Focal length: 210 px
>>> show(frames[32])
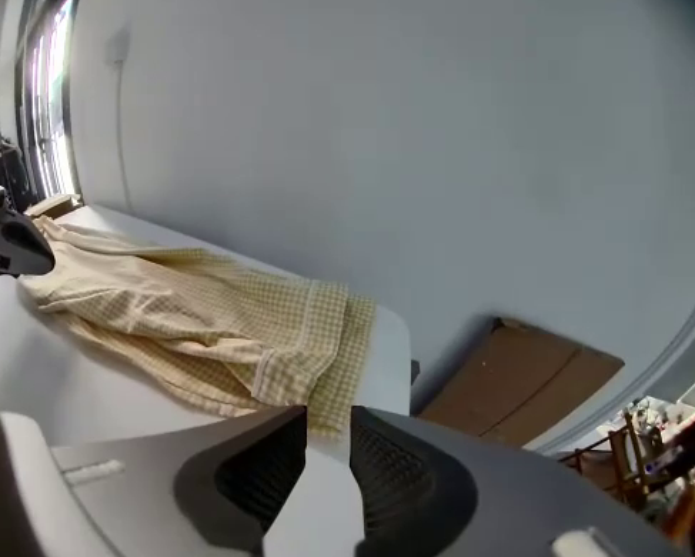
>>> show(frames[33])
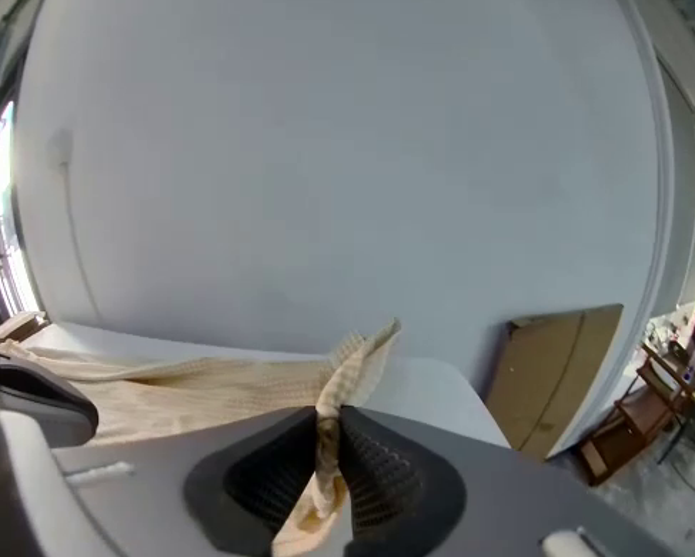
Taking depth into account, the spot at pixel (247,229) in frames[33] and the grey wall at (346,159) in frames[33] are 196 millimetres apart.
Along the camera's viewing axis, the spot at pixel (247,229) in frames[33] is 343 millimetres out.
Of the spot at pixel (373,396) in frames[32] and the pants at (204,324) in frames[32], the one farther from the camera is the pants at (204,324) in frames[32].
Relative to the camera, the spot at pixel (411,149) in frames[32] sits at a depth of 312 millimetres.
